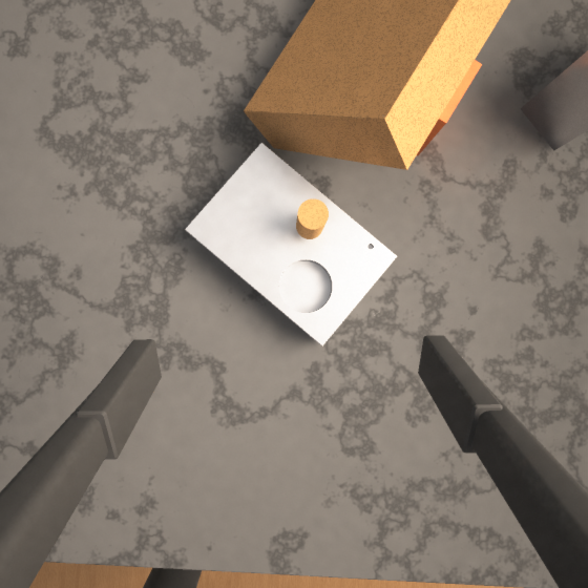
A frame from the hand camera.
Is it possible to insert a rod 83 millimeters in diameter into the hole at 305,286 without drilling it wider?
no
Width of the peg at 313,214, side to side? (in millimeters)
20 millimeters
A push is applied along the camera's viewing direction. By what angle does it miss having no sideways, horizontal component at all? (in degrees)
3°
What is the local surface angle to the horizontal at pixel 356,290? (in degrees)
0°
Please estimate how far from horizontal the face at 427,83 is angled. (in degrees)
50°
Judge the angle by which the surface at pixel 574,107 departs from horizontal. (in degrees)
90°
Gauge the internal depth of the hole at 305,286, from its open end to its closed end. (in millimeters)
9 millimeters
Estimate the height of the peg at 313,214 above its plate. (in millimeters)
32 millimeters
